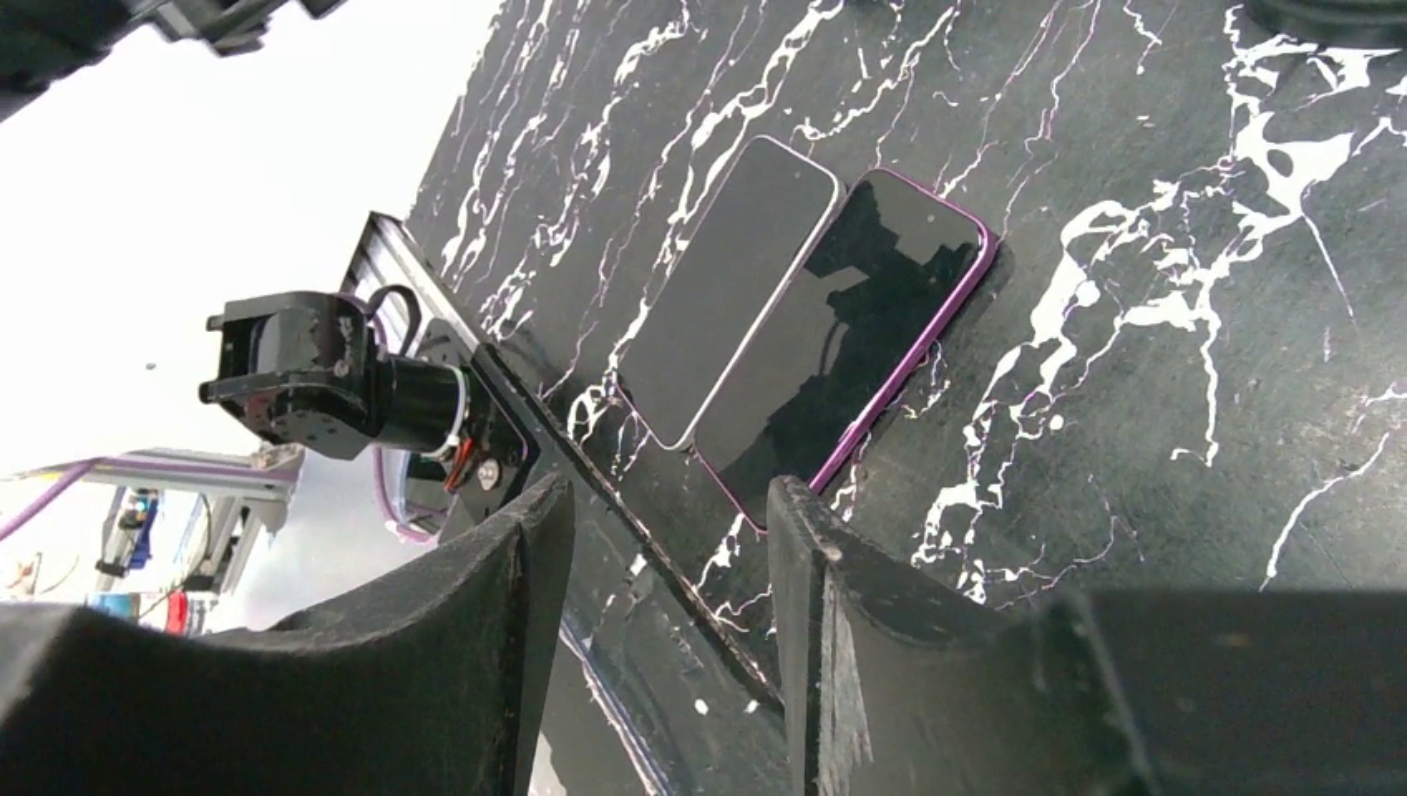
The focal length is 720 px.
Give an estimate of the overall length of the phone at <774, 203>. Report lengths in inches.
Approximately 5.8 inches
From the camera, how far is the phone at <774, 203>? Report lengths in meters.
Approximately 0.323 meters
